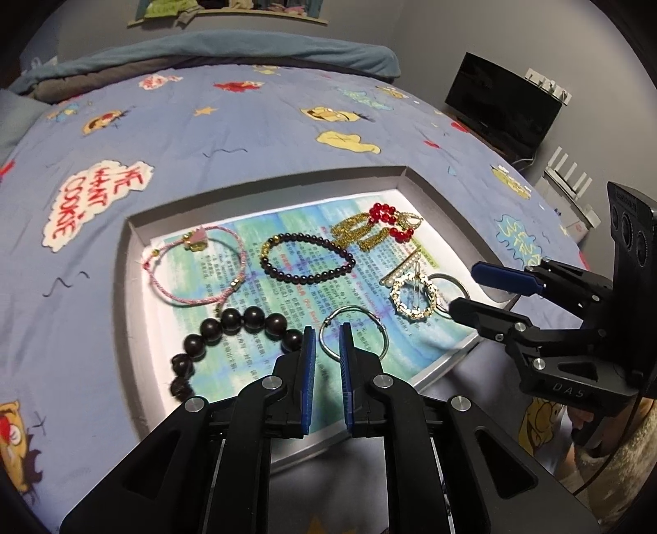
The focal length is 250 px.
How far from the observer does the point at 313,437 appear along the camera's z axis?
0.110m

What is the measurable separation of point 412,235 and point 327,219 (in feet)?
0.287

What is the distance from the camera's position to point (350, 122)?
425mm

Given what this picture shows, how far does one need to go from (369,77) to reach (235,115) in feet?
2.923

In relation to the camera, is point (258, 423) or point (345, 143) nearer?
point (258, 423)

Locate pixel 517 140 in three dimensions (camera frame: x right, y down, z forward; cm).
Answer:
(106.0, -73.3, 97.8)

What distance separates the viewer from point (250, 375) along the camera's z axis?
0.450 feet

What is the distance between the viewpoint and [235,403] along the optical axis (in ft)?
0.222

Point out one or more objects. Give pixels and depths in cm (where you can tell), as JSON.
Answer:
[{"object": "dark monitor", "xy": [501, 106], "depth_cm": 97.3}, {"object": "blue cartoon-print bedsheet", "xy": [247, 136], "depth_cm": 30.8}, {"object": "pink cord bracelet", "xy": [193, 262]}, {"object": "small dark bead bracelet", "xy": [306, 259]}, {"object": "large dark bead bracelet", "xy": [233, 328]}, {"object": "shallow grey tray", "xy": [124, 262], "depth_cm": 13.6}]

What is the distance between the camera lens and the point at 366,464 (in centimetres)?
11.6

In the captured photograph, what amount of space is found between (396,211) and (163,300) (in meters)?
0.234

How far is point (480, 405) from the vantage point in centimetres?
14.7

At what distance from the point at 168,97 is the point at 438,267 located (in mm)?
620

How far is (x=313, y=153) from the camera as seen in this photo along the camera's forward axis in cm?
30.7

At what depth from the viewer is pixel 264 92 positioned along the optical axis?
1.532 ft

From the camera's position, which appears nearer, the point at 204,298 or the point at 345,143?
the point at 204,298

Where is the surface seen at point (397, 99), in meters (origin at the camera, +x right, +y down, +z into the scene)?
(0.231, -0.576, 0.684)

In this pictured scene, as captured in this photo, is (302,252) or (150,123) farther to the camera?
(150,123)
